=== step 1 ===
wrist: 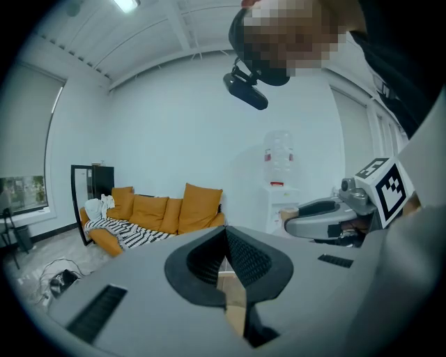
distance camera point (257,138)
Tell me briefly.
The distance between the lens and point (257,138) is 109.6 centimetres.

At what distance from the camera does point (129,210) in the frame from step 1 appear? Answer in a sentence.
The distance from the camera to point (129,210) in the frame from step 1 is 102.8 centimetres.

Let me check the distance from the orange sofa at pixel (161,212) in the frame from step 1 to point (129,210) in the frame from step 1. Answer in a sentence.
Measured point to point, the orange sofa at pixel (161,212) in the frame from step 1 and point (129,210) in the frame from step 1 are 51.4 centimetres apart.

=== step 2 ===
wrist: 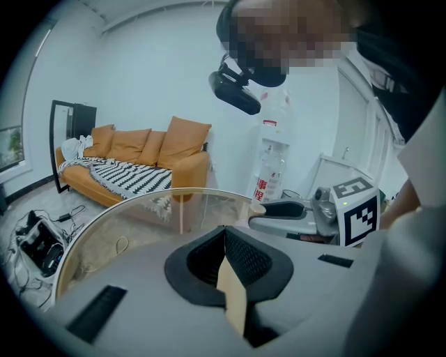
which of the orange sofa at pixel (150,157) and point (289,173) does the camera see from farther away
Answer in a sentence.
Between the orange sofa at pixel (150,157) and point (289,173), the more distant from the lens is point (289,173).

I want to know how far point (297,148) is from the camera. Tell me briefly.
The depth at point (297,148) is 110.0 centimetres.

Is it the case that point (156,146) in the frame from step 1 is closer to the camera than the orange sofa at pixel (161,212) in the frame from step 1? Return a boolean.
False

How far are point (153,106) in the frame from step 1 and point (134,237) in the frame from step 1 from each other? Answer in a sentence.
The distance separating point (153,106) in the frame from step 1 and point (134,237) in the frame from step 1 is roughly 167.0 centimetres.

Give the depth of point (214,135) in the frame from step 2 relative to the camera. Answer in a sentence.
Point (214,135) in the frame from step 2 appears at a camera distance of 104.5 centimetres.

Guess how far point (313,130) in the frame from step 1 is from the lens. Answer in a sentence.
Measured from the camera, point (313,130) in the frame from step 1 is 101.9 centimetres away.

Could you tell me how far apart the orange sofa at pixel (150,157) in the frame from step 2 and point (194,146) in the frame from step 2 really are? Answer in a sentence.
The orange sofa at pixel (150,157) in the frame from step 2 and point (194,146) in the frame from step 2 are 41.7 centimetres apart.

